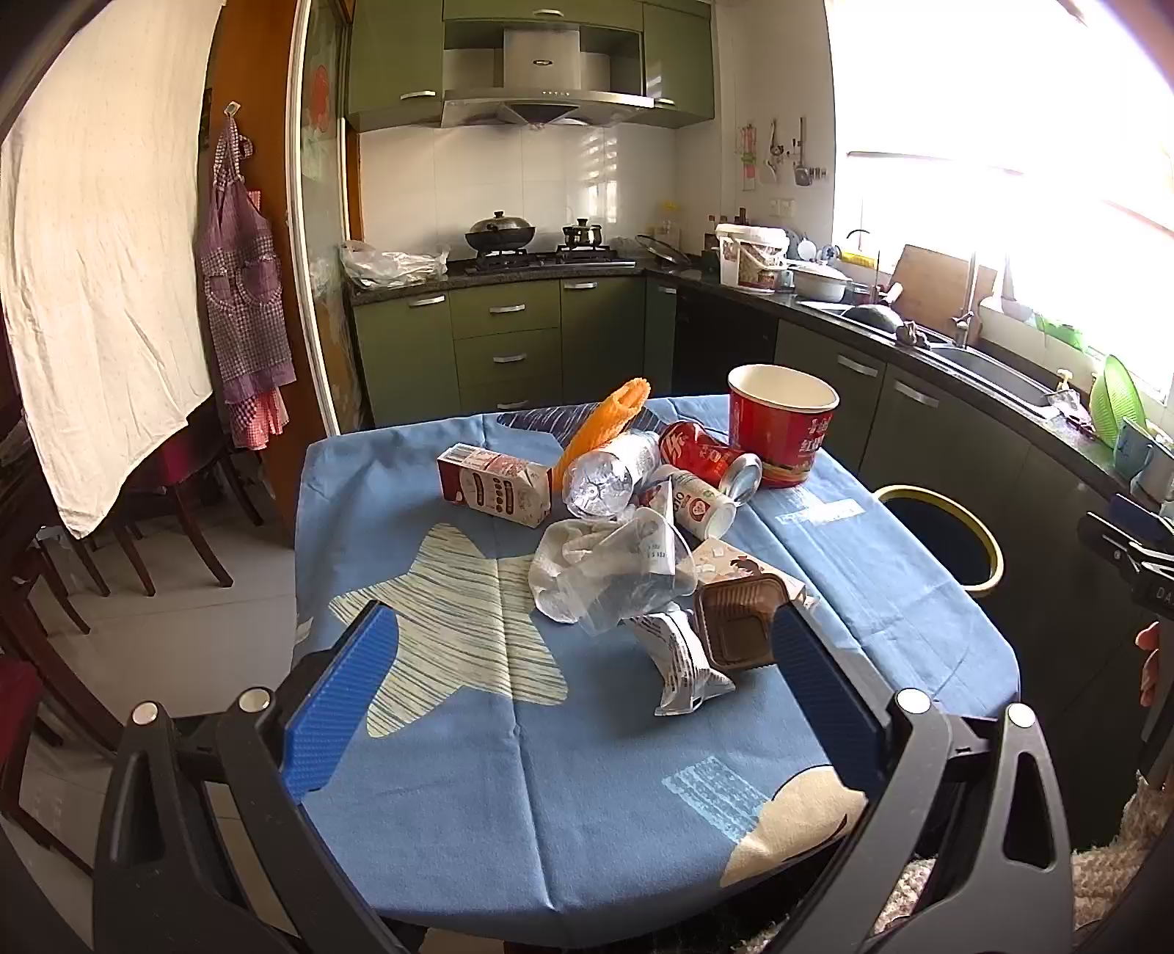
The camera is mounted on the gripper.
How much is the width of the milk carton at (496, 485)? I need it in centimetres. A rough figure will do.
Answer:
6 centimetres, roughly.
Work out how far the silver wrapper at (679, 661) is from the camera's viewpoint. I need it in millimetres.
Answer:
Roughly 257 millimetres from the viewpoint.
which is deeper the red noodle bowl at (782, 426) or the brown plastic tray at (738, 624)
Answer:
The red noodle bowl is further.
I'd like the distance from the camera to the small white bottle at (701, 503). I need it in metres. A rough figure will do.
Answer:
Its depth is about 0.39 metres.
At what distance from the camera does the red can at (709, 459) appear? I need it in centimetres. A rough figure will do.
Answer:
That's 44 centimetres.
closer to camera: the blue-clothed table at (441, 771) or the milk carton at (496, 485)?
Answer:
The blue-clothed table is nearer.
